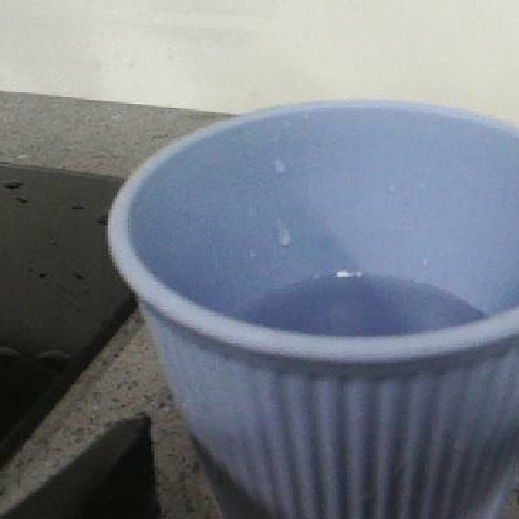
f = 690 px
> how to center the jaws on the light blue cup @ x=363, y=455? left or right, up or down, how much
You'd go 0.1 cm right and 1.6 cm up.
